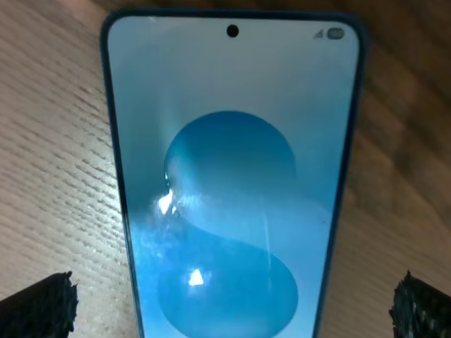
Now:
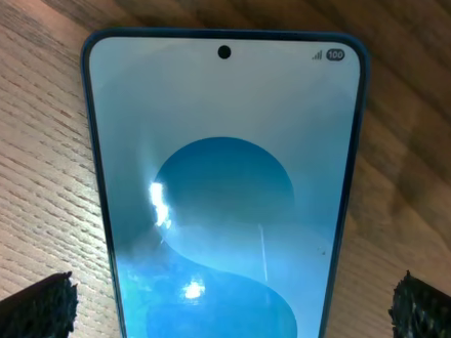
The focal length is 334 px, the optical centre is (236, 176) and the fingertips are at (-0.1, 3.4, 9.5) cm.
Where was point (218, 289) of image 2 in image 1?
[226, 256]
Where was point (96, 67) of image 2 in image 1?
[114, 45]
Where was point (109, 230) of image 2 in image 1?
[124, 200]
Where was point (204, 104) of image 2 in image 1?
[214, 80]
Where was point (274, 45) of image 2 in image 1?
[278, 24]
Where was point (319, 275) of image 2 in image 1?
[319, 243]
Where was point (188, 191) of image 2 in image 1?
[199, 162]
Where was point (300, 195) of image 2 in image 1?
[302, 167]
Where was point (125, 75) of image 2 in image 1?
[141, 52]
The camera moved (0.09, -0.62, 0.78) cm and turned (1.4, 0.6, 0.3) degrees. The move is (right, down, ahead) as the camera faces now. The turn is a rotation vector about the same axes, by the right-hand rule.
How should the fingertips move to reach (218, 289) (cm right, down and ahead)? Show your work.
Match in image 1: (226, 256)
Lens distortion: small
With the camera's turn undone = (226, 256) rotated by (-1.4, -0.6, -0.3) degrees = (223, 265)
Parallax in y = 265 - 289 = -24 px
Pixels from centre = 265 - 176 = 89 px
Depth = (focal length * move down - pixels from centre * move ahead) / parallax = (334 * (-0.62) - 89 * 0.78) / (-24) = (-207.08 - 69.42) / (-24) = -276.5 / (-24) = 11.5 cm
Right of the camera = (x - centre x) * depth / focal length = (218 - 236) * 11.5 / 334 = -0.6 cm
Down from the camera = (y - centre y) * depth / focal length = (289 - 176) * 11.5 / 334 = 3.9 cm
From the fingertips = (right, down, depth) - fingertips = (-0.6, 3.9, 11.5) - (-0.1, 3.4, 9.5) = (-0.5, 0.5, 2.0) cm
Is that point where the fingertips would close? no
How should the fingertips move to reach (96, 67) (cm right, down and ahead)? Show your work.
Match in image 1: (114, 45)
Lens distortion: small
With the camera's turn undone = (114, 45) rotated by (-1.4, -0.6, -0.3) degrees = (111, 54)
Parallax in x = 111 - 96 = 15 px
Pixels from centre = 111 - 236 = -125 px
Depth = (focal length * move right - pixels from centre * move ahead) / parallax = (334 * 0.09 - (-125) * 0.78) / 15 = (30.06 - (-97.5)) / 15 = 127.56 / 15 = 8.5 cm
Right of the camera = (x - centre x) * depth / focal length = (96 - 236) * 8.5 / 334 = -3.6 cm
Down from the camera = (y - centre y) * depth / focal length = (67 - 176) * 8.5 / 334 = -2.8 cm
From the fingertips = (right, down, depth) - fingertips = (-3.6, -2.8, 8.5) - (-0.1, 3.4, 9.5) = (-3.5, -6.2, -1.0) cm
Is that point where the fingertips would close? no
